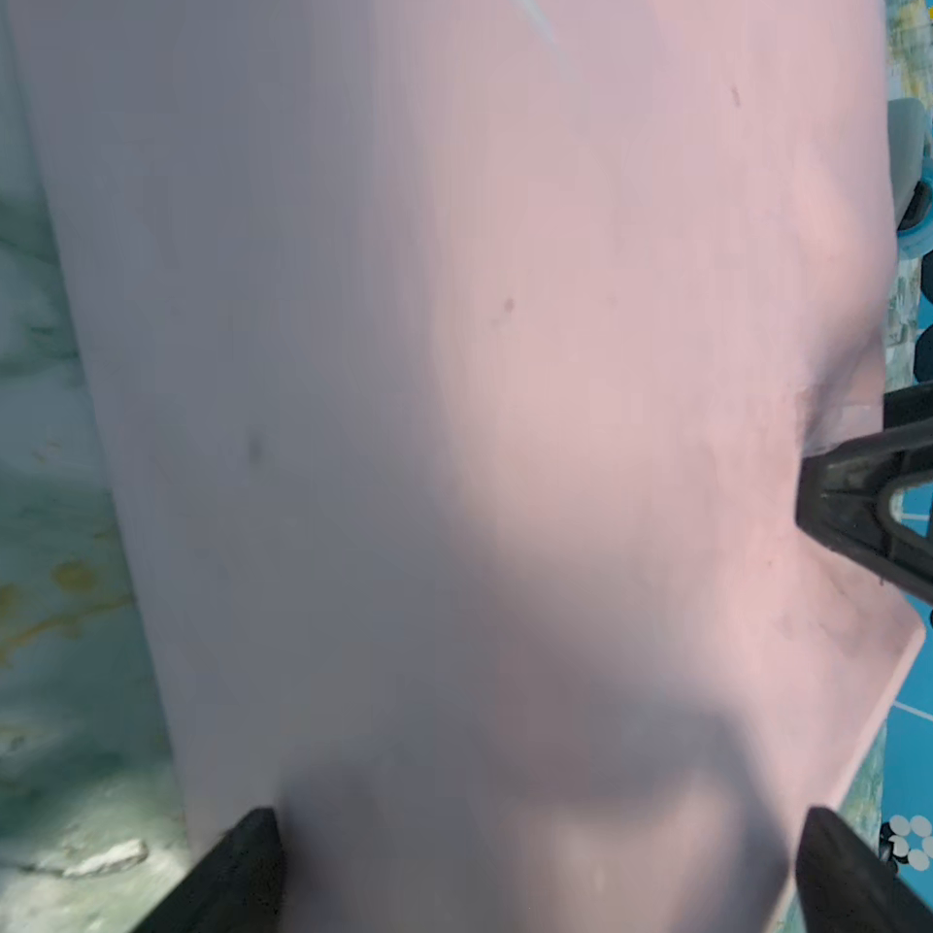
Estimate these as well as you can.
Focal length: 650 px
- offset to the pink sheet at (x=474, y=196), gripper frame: left by 0.2 in, up by 3.2 in and back by 0.1 in
